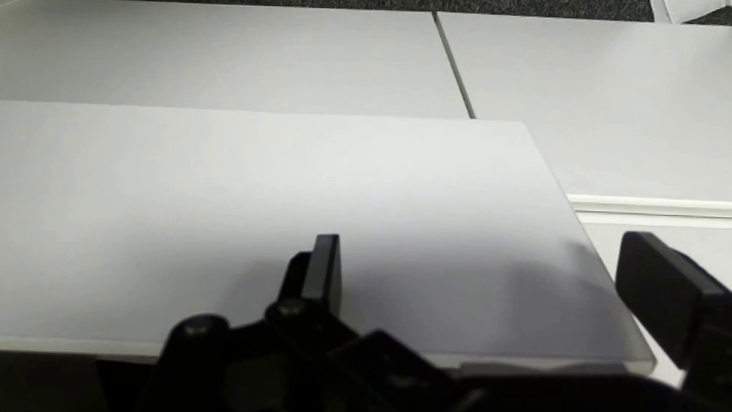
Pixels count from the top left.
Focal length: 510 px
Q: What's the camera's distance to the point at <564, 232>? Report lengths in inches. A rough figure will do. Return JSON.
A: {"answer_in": 8}
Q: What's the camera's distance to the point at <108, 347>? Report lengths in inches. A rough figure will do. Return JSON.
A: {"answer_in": 6}
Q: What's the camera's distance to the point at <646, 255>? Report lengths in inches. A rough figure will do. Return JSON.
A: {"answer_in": 6}
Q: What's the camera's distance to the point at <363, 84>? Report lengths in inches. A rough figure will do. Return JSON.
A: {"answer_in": 19}
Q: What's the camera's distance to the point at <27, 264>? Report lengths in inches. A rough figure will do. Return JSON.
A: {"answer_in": 7}
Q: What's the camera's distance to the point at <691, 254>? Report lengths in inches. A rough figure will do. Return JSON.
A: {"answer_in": 12}
